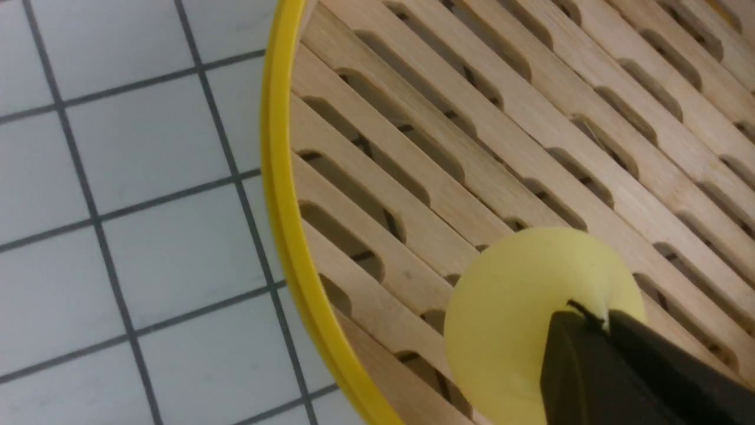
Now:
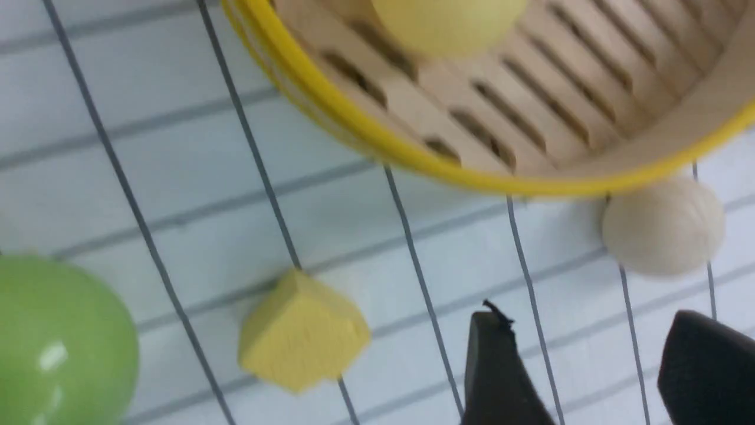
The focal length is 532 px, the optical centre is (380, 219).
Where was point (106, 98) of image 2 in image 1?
[171, 389]
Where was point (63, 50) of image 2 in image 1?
[133, 342]
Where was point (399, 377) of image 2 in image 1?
out of view
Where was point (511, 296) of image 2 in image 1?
out of view
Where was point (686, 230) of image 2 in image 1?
out of view
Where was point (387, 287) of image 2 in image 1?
out of view
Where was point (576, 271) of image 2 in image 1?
out of view
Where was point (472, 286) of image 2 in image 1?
out of view
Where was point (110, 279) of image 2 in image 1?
out of view
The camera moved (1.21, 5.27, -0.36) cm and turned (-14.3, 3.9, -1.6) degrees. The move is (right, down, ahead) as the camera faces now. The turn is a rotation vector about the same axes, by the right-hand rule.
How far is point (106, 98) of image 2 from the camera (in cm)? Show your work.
Match in image 1: (171, 389)
Lens distortion: small
Without the rotation = (171, 389) rotated by (14.3, -3.9, 1.6) degrees = (136, 247)
Shift in y = 247 - 98 = 149 px
Pixels from centre = 247 - 219 = 28 px
Depth = (focal length * move down - pixels from centre * move ahead) / shift = (532 * 5.27 - 28 * (-0.36)) / 149 = (2803.64 - (-10.08)) / 149 = 2813.72 / 149 = 18.9 cm
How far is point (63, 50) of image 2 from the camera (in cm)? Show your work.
Match in image 1: (133, 342)
Lens distortion: small
Without the rotation = (133, 342) rotated by (14.3, -3.9, 1.6) degrees = (93, 201)
Shift in y = 201 - 50 = 151 px
Pixels from centre = 201 - 219 = -18 px
Depth = (focal length * move down - pixels from centre * move ahead) / shift = (532 * 5.27 - (-18) * (-0.36)) / 151 = (2803.64 - 6.48) / 151 = 2797.16 / 151 = 18.5 cm
